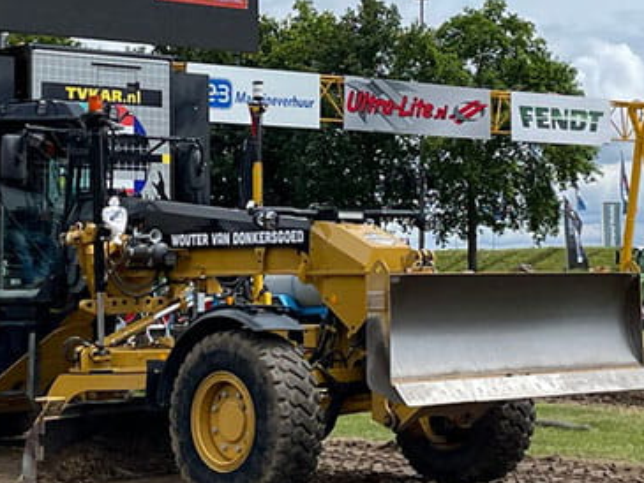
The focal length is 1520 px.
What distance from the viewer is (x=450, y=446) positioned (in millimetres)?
10387

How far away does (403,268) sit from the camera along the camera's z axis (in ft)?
31.3

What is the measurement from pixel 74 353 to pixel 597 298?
3.64 metres

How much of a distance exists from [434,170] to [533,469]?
30.1 metres

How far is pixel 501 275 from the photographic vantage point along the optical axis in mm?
9645

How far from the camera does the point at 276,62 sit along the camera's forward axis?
151 ft

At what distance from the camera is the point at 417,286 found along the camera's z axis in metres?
9.13

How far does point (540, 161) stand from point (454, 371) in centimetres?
3515

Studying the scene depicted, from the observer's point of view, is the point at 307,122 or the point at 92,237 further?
the point at 307,122

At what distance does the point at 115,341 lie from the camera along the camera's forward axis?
1061 cm

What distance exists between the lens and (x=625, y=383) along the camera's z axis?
999 centimetres

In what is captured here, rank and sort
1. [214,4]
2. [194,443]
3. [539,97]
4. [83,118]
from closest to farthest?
1. [194,443]
2. [83,118]
3. [214,4]
4. [539,97]

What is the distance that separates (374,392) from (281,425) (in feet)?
1.92

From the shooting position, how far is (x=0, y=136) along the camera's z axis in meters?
11.6

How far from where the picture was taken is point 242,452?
9.10m

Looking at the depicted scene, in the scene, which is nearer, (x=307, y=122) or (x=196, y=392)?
(x=196, y=392)

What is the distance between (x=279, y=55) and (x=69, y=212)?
115ft

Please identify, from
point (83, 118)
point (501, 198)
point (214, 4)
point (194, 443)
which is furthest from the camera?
point (501, 198)

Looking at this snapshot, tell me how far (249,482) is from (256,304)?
4.91 feet

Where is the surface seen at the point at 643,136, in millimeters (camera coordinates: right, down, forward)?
(5620, -1851, 27093)

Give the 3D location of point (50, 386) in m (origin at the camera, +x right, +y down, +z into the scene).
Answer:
(-2.09, 1.12, 11.62)

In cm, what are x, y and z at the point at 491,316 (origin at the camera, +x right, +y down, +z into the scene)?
(105, 47, 960)

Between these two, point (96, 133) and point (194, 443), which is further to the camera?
point (96, 133)
